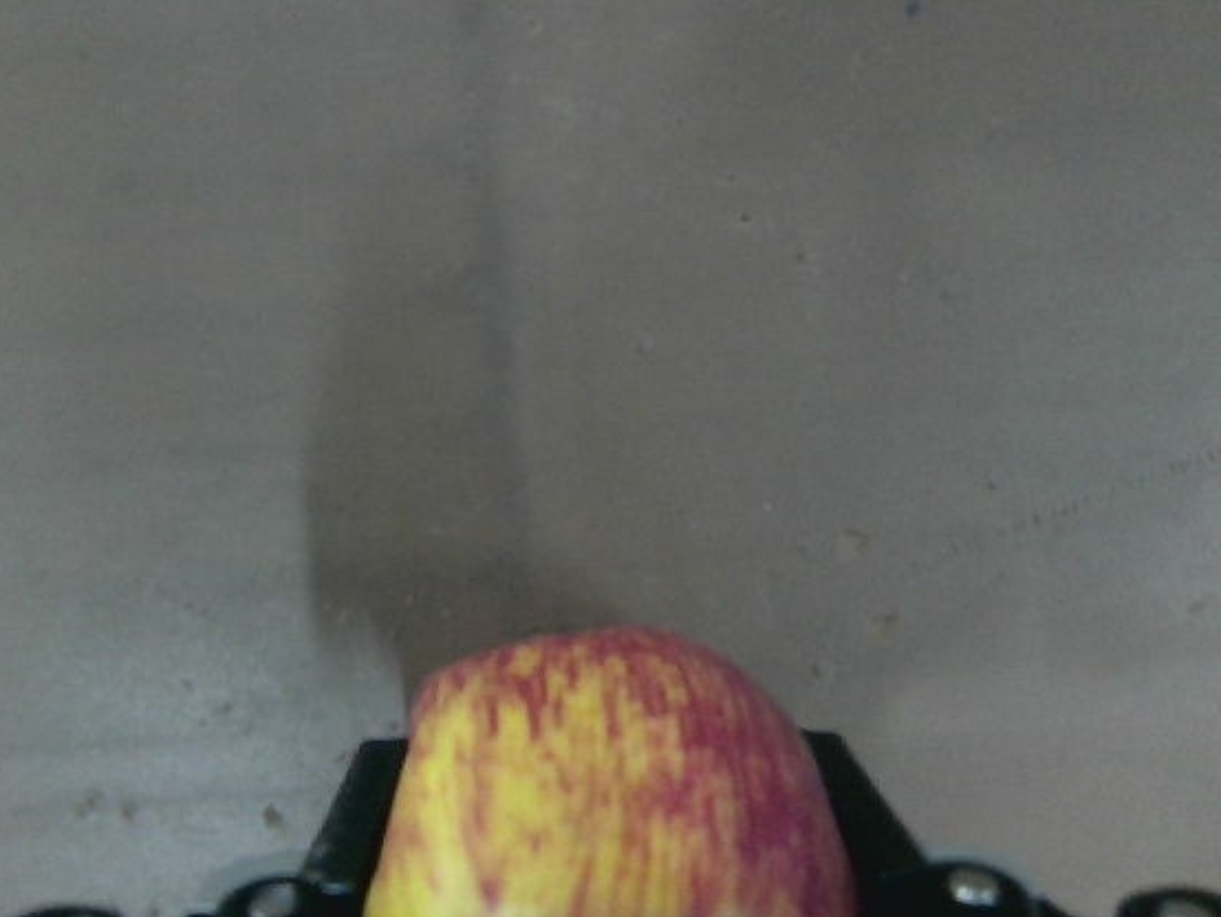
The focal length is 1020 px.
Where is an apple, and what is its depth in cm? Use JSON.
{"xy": [607, 792], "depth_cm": 10.8}
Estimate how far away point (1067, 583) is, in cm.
15.6
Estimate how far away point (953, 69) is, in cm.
14.4
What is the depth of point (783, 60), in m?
0.143
